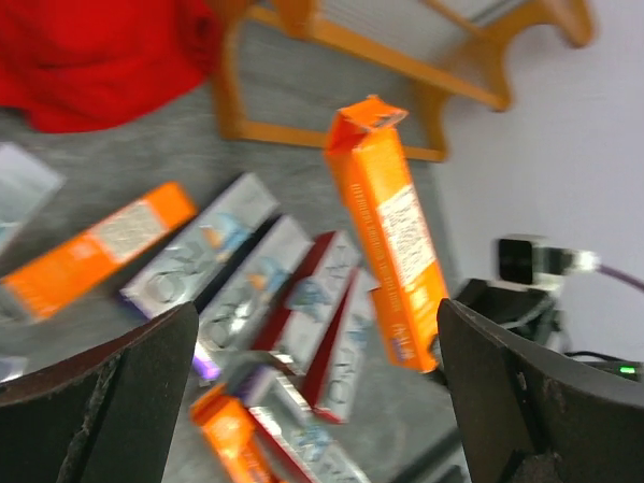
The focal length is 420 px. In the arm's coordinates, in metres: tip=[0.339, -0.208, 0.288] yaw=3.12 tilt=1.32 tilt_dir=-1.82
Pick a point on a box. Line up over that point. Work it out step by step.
Box: pixel (363, 151)
Spot straight below the gripper: (90, 369)
Gap right in the image ≈ 0.049 m
Gap up in the image ≈ 0.098 m
Image right, in the arm's axes = (cos(yaw), sin(yaw)) = (cos(3.12), sin(3.12)) = (-1.000, 0.022)
Image up, in the arm's axes = (-sin(yaw), cos(yaw)) = (-0.022, -1.000)
Move = gap right × image right + gap up × image up = 0.049 × (-1.000, 0.022) + 0.098 × (-0.022, -1.000) = (-0.051, -0.097) m
Target = tip + move = (0.339, -0.208) + (-0.051, -0.097) = (0.288, -0.305) m
Distance to move = √((-0.051)² + (-0.097)²) = 0.110 m
Lined up before moving (within 0.02 m)? 0.110 ≥ 0.02, so no
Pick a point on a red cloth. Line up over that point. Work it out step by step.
Red cloth: pixel (86, 65)
Spot straight below the gripper: (90, 369)
Gap right in the image ≈ -0.059 m
Gap up in the image ≈ 0.251 m
Image right, in the arm's axes = (cos(yaw), sin(yaw)) = (cos(3.12), sin(3.12)) = (-1.000, 0.022)
Image up, in the arm's axes = (-sin(yaw), cos(yaw)) = (-0.022, -1.000)
Move = gap right × image right + gap up × image up = -0.059 × (-1.000, 0.022) + 0.251 × (-0.022, -1.000) = (0.053, -0.252) m
Target = tip + move = (0.339, -0.208) + (0.053, -0.252) = (0.392, -0.460) m
Distance to move = √(0.053² + (-0.252)²) = 0.258 m
Lined up before moving (within 0.02 m)? 0.258 ≥ 0.02, so no
